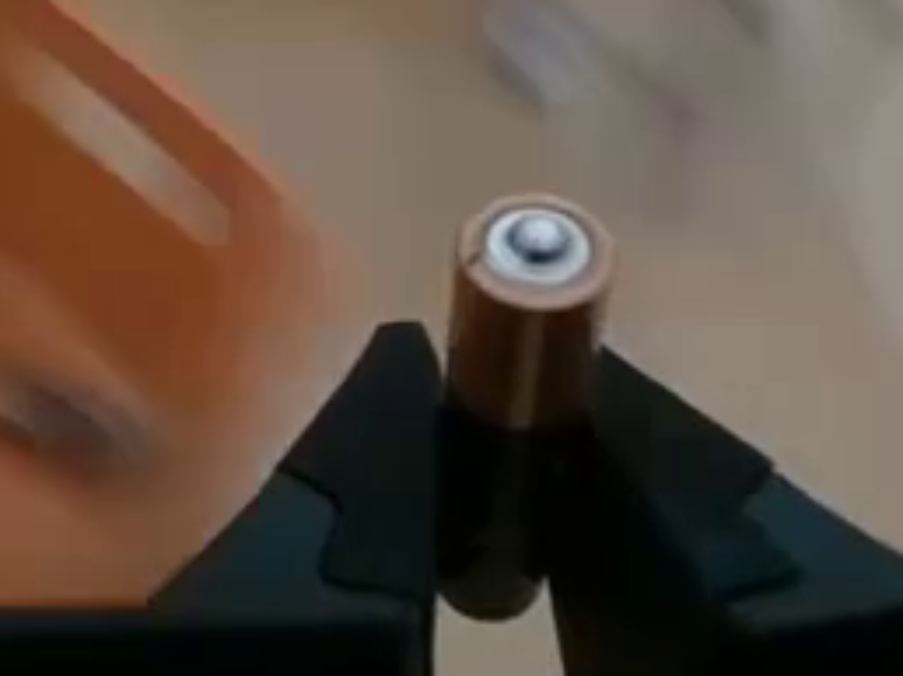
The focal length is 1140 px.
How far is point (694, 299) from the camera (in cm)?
27.7
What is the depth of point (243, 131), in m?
0.31
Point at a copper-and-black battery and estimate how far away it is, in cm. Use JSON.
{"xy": [530, 288], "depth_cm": 7.8}
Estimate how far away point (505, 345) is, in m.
0.08
